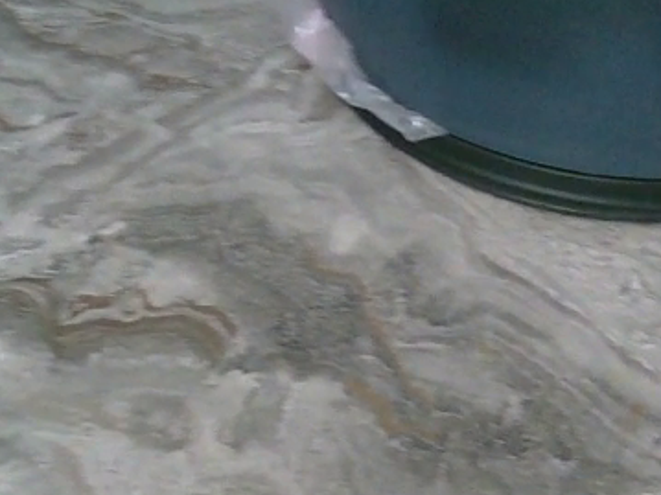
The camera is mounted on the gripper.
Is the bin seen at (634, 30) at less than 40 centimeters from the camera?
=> Yes.
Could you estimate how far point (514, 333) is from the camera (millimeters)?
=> 189 millimeters.
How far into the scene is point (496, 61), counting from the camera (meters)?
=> 0.187 meters.
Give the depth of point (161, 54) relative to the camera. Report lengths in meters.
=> 0.280 meters.
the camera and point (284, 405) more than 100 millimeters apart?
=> Yes.
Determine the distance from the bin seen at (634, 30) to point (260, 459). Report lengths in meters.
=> 0.134 meters.
